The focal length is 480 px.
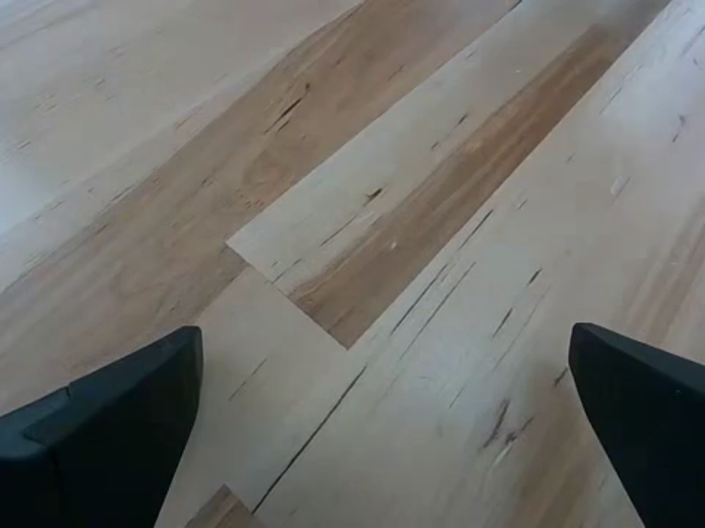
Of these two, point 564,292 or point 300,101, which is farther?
point 300,101

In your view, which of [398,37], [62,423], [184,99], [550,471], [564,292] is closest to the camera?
[62,423]

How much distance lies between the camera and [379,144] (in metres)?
0.151

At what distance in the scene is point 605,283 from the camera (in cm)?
13.3

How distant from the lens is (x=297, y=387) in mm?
112

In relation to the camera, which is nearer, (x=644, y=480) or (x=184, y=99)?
(x=644, y=480)

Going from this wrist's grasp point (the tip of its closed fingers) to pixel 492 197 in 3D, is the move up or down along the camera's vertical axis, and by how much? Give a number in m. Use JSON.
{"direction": "up", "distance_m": 0.040}

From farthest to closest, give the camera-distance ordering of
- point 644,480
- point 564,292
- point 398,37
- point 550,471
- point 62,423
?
point 398,37 → point 564,292 → point 550,471 → point 644,480 → point 62,423

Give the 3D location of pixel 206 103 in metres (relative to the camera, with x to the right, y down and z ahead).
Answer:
(-0.048, -0.052, 0.154)

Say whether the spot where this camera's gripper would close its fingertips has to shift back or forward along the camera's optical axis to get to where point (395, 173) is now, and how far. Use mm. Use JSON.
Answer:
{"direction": "forward", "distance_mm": 36}

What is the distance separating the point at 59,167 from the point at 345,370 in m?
0.103

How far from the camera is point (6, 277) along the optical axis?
0.392 ft

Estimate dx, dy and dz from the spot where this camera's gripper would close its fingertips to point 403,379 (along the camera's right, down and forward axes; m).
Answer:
(0.004, 0.008, 0.006)

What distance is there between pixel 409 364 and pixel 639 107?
0.130 meters

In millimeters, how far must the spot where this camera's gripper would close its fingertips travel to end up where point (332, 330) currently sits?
17

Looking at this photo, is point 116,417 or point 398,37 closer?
point 116,417

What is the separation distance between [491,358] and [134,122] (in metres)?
0.127

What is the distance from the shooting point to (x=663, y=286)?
0.134 metres

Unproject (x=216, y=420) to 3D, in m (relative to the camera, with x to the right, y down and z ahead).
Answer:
(-0.031, 0.036, 0.107)

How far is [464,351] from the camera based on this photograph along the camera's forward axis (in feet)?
0.394

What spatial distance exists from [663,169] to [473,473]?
0.118 metres

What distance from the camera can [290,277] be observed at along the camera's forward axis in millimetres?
126

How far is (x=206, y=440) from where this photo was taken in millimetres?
105

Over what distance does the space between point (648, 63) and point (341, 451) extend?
18.2 cm

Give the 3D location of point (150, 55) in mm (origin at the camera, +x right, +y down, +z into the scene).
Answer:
(-70, -72, 163)

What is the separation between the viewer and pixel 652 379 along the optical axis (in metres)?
0.081
